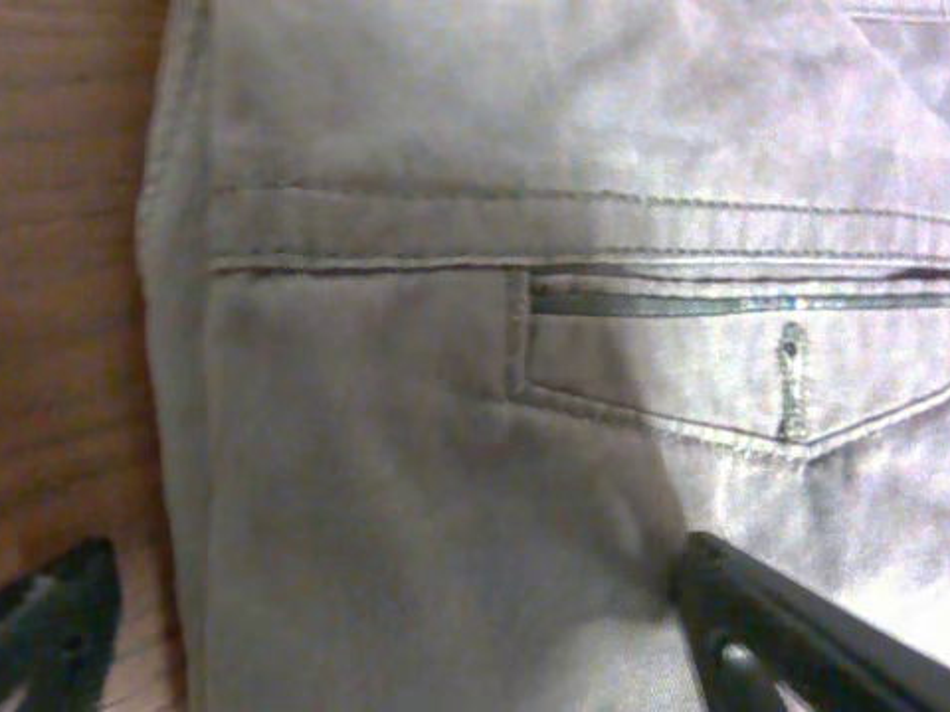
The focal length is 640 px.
Along the line the hand is pointing, how far ahead of the fingertips does the grey shorts @ (584, 254) lie? Reply in plain English.
Answer:
I'd say 3.3 centimetres.
Which horizontal and vertical shift centers the end effector on the grey shorts @ (584, 254)? Reply in plain English.
Answer:
Needs 3.2 centimetres right and 4.2 centimetres up to point at the grey shorts @ (584, 254).
